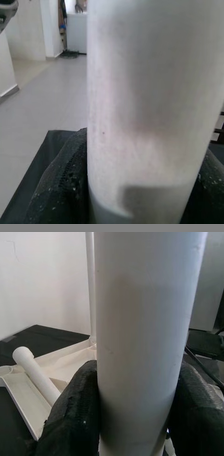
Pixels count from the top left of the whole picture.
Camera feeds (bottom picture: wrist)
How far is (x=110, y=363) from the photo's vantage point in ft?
0.200

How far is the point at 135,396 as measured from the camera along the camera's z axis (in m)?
0.062

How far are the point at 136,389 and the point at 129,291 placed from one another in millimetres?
31

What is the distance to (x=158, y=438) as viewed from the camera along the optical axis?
0.242ft

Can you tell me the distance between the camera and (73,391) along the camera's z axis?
66 mm

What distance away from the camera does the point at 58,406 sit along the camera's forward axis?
0.205 ft

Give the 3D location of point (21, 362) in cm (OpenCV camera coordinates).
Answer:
(-22.7, 4.7, 48.1)

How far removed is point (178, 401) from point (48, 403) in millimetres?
397

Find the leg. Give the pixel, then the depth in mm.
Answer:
(143, 335), 55 mm

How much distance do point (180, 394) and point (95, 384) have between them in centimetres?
3.1

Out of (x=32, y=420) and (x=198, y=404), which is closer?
(x=198, y=404)

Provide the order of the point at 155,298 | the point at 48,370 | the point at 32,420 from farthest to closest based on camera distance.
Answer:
1. the point at 48,370
2. the point at 32,420
3. the point at 155,298

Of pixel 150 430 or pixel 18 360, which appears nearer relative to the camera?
pixel 150 430

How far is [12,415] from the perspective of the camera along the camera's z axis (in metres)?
0.424

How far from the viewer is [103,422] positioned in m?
0.073

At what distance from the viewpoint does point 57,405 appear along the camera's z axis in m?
0.063

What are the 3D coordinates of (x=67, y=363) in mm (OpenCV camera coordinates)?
(-131, 56, 561)
